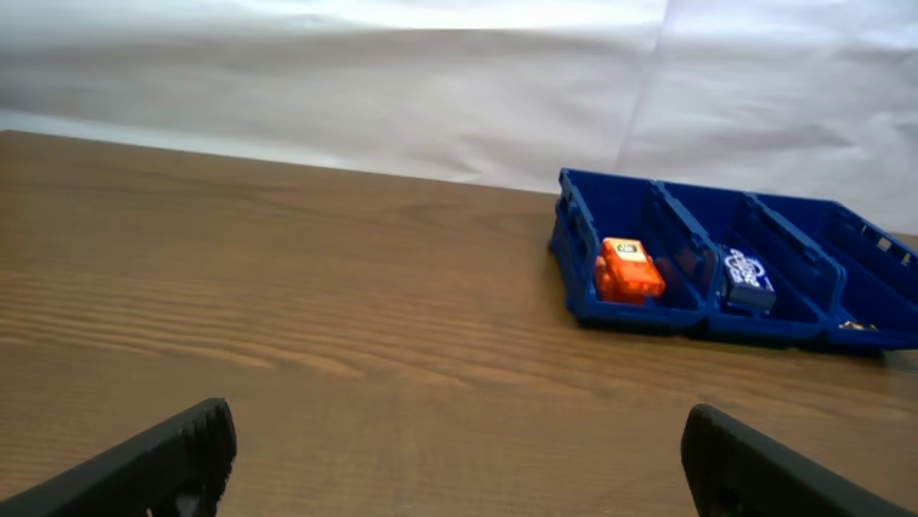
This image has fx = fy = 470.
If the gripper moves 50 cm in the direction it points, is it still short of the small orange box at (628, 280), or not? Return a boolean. false
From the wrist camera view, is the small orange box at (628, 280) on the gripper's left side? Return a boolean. false
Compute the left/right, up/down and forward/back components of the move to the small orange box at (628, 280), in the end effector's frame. 13.2 cm right / 11.3 cm down / 27.5 cm forward
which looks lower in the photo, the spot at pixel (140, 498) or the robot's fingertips the spot at pixel (140, 498)
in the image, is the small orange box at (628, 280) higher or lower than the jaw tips higher
